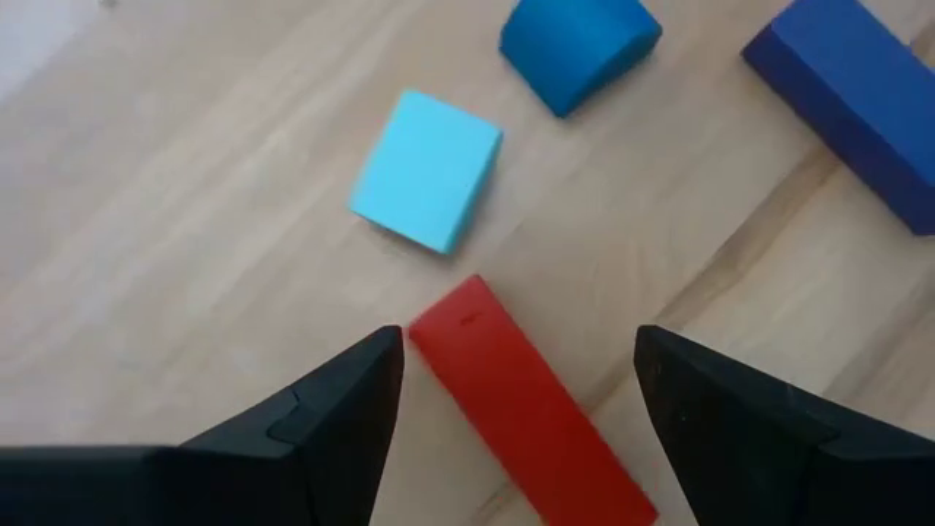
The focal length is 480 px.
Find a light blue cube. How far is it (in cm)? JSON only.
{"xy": [427, 170], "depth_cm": 12.1}
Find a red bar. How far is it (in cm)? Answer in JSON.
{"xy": [526, 409], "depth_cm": 11.6}
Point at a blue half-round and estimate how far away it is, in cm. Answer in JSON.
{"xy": [577, 48], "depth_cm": 12.4}
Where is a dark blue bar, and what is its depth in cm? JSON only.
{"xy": [855, 103], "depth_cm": 12.2}
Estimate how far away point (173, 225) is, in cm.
13.8
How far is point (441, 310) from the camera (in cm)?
12.0
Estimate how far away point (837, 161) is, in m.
0.134
